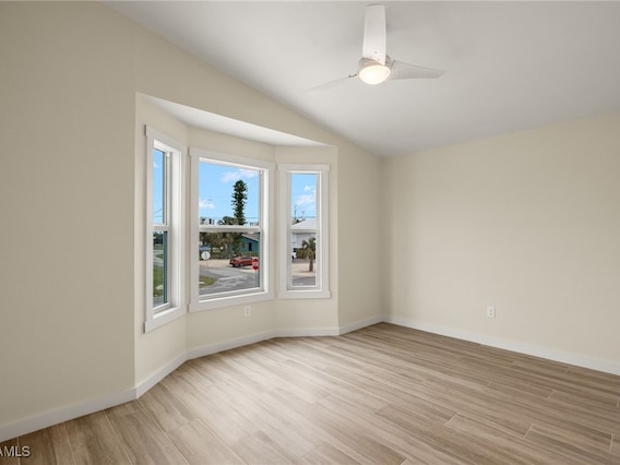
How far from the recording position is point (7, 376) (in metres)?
2.12

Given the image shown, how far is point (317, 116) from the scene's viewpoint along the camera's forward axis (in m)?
3.93

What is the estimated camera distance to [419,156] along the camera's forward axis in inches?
185

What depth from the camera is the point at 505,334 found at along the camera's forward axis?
12.9ft

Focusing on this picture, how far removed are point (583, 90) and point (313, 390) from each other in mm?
3501

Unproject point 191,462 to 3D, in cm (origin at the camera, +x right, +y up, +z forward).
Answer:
(-69, -134, 195)

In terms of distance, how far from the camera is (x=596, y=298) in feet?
11.0

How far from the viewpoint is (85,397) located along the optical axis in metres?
2.42

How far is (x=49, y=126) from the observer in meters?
2.26

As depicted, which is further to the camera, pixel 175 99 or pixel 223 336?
pixel 223 336

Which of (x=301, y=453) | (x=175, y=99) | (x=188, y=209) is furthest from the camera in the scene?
(x=188, y=209)

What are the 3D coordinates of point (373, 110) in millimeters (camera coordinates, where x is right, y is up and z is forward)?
(703, 1343, 3725)

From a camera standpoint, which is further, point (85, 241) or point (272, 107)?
point (272, 107)

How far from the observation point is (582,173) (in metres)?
3.44

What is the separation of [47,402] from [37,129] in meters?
1.85

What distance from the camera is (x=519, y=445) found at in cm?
214

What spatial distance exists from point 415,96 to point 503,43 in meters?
0.93

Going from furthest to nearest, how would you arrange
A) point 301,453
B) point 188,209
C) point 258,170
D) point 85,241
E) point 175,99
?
1. point 258,170
2. point 188,209
3. point 175,99
4. point 85,241
5. point 301,453

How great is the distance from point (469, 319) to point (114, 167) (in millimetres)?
4194

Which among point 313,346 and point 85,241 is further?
point 313,346

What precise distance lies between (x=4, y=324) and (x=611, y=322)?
16.3 feet

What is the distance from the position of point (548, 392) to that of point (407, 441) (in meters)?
1.55

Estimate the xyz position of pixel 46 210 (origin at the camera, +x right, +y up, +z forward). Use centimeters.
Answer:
(-178, 15, 224)
